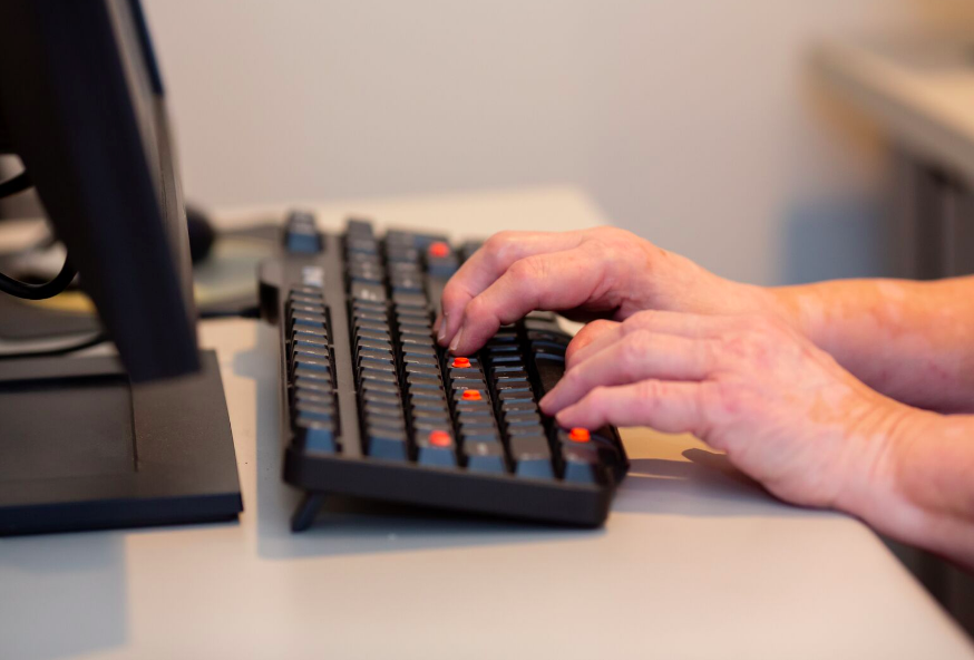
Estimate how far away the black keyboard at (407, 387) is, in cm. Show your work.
Edge pixels: (282, 459), (628, 459)
Physical size ≈ 13.9 cm
Apparent size = 628 - 282 = 346 px
Focal length ≈ 2370 px
Distance = focal length × physical size / apparent size = 2370 × 13.9 / 346 = 95.2 cm
